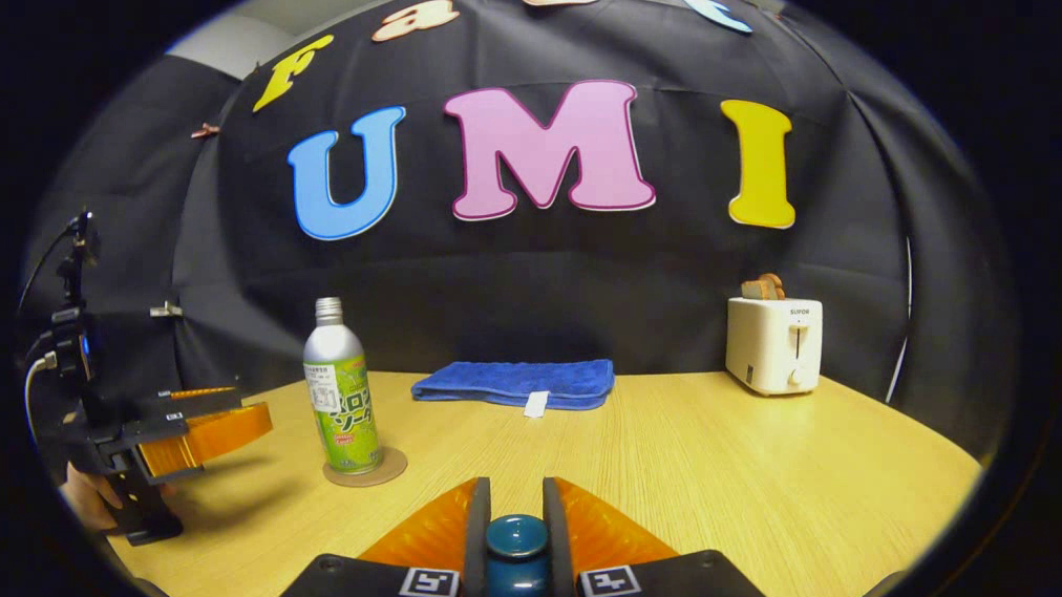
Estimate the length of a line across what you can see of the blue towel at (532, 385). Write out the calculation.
True span ~ 35.6 cm
Opposite edges: (412, 387), (612, 384)
Span in the image = sqrt((612 - 412)**2 + (387 - 384)**2) = 200 px
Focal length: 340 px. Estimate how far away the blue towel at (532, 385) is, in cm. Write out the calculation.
Distance = focal length * true span / span in the image = 340 * 35.6 / 200 = 60.5 cm
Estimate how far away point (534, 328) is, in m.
0.672
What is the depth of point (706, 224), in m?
0.527
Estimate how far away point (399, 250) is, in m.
0.636
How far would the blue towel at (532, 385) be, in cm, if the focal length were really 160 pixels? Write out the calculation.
Distance = focal length * true span / span in the image = 160 * 35.6 / 200 = 28.5 cm
